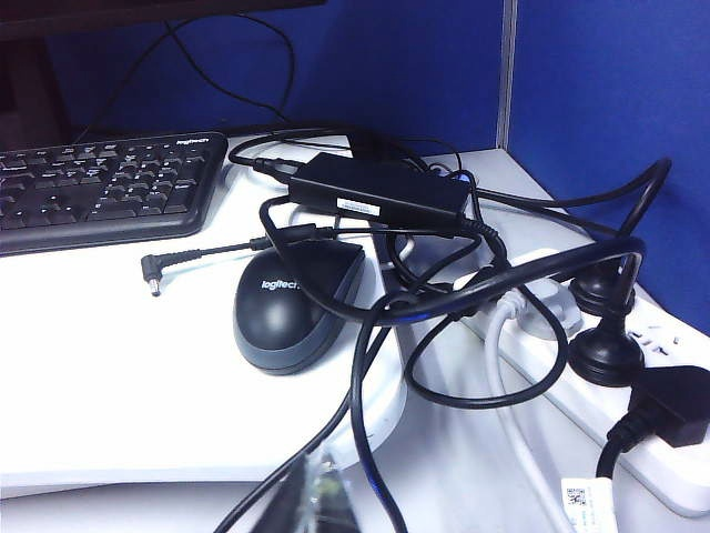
<question>Which direction, left or right, must x grow across the image so that the black mouse at pixel column 294, row 303 gets a smaller x than the white power strip at pixel column 621, row 412?</question>
<answer>Right</answer>
<question>If a tracker's offset is estimated x minus true x (rightward positive), and it put the estimate on the black mouse at pixel column 294, row 303 when the truth was the white power strip at pixel column 621, row 412, is the offset negative or positive?</question>
<answer>Negative</answer>
<question>Cutting a taut straight cable from the camera to each object, which object, the white power strip at pixel column 621, row 412 or the power adapter at pixel column 377, row 189, gets the longer cable?</question>
<answer>The power adapter</answer>
<question>If the black mouse at pixel column 294, row 303 and the power adapter at pixel column 377, row 189 swapped places, would the black mouse at pixel column 294, row 303 look bigger to the camera afterward?</question>
<answer>No</answer>
